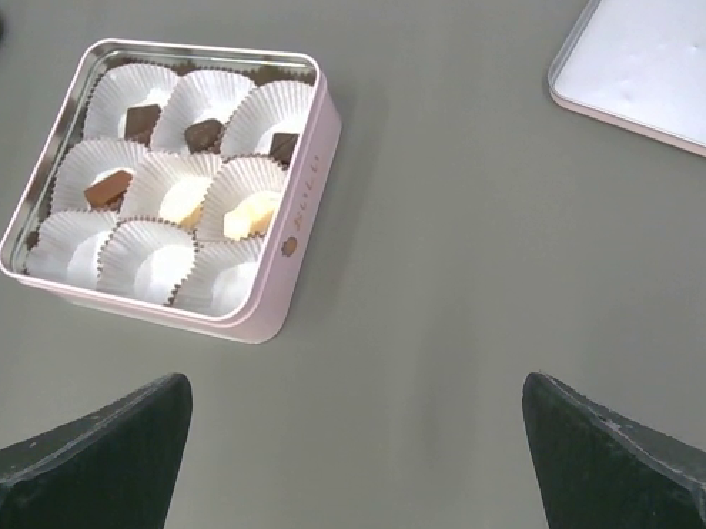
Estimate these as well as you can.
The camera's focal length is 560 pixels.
[INFO] fingertip distance (the tray at (698, 56)): 0.351 m
[INFO] the chocolate at (203, 137) lateral displacement from the jaws: left: 0.112 m
[INFO] left or right from the fingertips to the square pink tin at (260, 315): left
